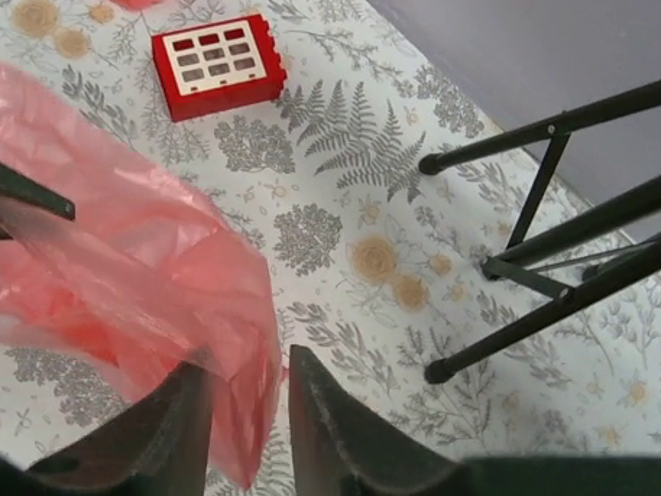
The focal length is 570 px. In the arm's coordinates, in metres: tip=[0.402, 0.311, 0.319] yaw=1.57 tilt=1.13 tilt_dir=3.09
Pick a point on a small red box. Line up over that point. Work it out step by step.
Small red box: at (214, 68)
Going straight down, the gripper lands at: (215, 408)
Error right in the image ≈ -0.008 m
Error up in the image ≈ 0.268 m
Image right, in the arm's axes = (cos(yaw), sin(yaw)) = (cos(1.57), sin(1.57)) = (0.001, 1.000)
Image up, in the arm's axes = (-sin(yaw), cos(yaw)) = (-1.000, 0.001)
Move = error right * image right + error up * image up = -0.008 * (0.001, 1.000) + 0.268 * (-1.000, 0.001) = (-0.268, -0.008) m
New position = tip + move = (0.402, 0.311) + (-0.268, -0.008) = (0.134, 0.303) m
Distance to move = sqrt((-0.268)^2 + (-0.008)^2) = 0.268 m
Lined up before moving (within 0.02 m)? 0.268 >= 0.02, so no
